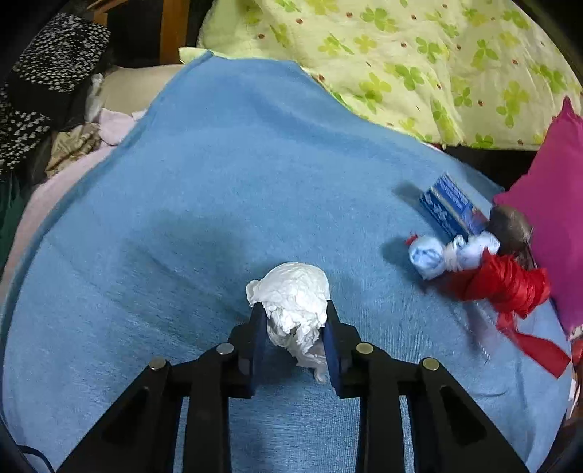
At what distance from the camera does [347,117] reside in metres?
0.356

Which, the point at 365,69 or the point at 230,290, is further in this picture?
the point at 365,69

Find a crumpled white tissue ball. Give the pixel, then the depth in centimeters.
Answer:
[295, 295], 10.2 centimeters

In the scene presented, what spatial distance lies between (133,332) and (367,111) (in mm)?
624

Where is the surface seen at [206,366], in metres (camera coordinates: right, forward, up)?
(-0.029, 0.066, -0.040)

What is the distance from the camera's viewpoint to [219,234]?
16.0 cm

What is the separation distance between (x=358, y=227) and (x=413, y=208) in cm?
9.1

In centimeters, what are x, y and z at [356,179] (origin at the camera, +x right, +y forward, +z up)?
(7.4, 23.7, 8.0)

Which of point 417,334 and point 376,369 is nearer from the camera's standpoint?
point 376,369

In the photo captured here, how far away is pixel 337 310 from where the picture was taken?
14.1 centimetres

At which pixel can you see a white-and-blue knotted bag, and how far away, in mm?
(430, 257), 144 mm

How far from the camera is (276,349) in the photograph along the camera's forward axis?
121 mm

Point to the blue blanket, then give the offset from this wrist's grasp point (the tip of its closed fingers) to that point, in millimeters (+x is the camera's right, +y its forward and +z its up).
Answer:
(226, 175), offset (-63, 74, 108)

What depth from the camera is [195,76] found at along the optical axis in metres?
0.274

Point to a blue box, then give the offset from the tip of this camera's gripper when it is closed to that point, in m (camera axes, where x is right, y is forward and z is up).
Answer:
[452,207], offset (0.156, 0.043, 0.076)

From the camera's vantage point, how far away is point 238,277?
0.143 m

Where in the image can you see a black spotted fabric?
[47, 73]

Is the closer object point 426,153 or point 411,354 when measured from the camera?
point 411,354

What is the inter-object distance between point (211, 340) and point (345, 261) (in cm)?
10.9

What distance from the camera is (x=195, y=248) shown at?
0.149 metres

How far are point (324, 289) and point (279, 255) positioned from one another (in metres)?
0.057

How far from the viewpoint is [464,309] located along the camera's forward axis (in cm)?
15.3
